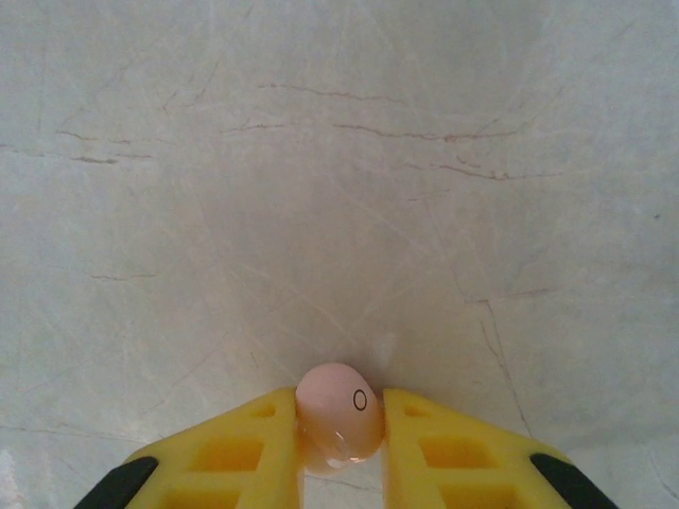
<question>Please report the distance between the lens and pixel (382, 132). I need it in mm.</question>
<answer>69 mm</answer>
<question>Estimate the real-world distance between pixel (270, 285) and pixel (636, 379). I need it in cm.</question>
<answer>7.3 cm</answer>
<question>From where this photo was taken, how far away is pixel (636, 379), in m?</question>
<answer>0.078 m</answer>
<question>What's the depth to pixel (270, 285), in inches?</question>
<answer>3.4 in</answer>
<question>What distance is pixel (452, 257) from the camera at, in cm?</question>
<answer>7.6 cm</answer>
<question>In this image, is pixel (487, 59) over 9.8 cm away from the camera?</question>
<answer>No</answer>
